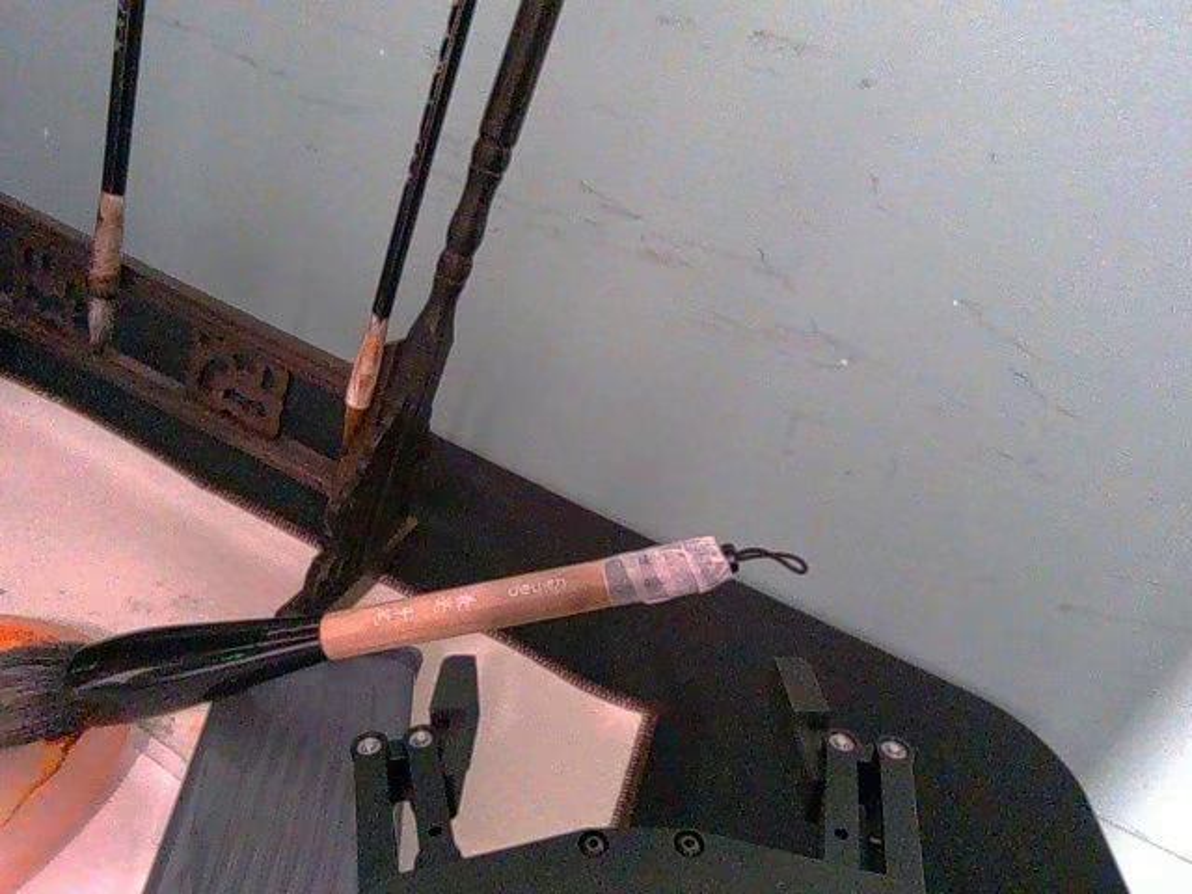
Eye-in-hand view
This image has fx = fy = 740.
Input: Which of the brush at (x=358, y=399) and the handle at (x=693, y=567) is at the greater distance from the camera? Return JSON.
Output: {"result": "brush"}
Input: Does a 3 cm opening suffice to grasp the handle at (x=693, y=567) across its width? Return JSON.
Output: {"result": true}
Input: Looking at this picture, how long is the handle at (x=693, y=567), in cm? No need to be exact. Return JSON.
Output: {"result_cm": 11}
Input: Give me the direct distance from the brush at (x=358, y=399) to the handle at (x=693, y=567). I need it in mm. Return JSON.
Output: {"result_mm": 151}
